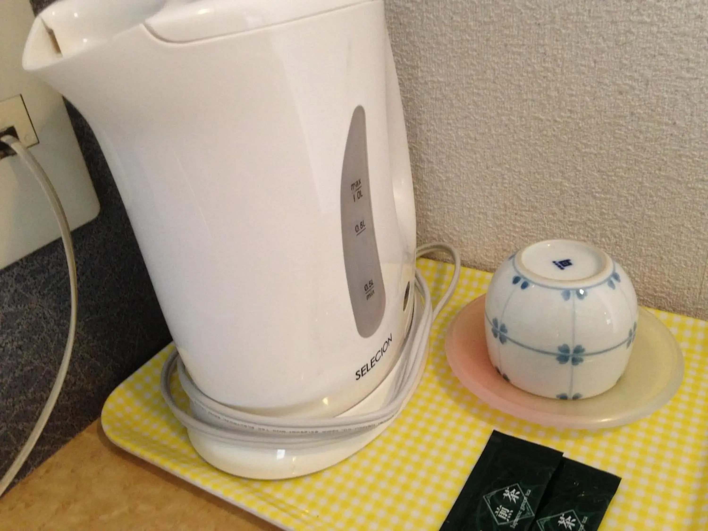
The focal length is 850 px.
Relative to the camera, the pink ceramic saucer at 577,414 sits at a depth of 0.45m.
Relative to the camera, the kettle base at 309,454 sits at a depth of 0.45m.
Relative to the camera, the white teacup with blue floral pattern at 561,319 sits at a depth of 0.43m.
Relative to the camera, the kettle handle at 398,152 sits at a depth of 0.50m.
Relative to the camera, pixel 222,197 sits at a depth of 0.38m.
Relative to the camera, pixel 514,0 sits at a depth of 0.47m.
